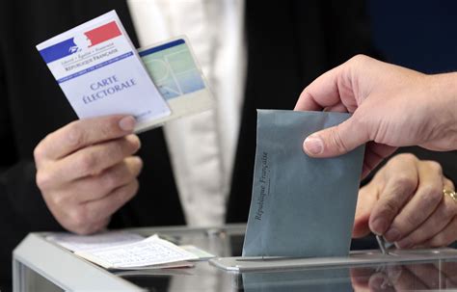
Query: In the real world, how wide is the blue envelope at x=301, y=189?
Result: About 8.9 centimeters.
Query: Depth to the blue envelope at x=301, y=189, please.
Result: About 101.9 centimeters.
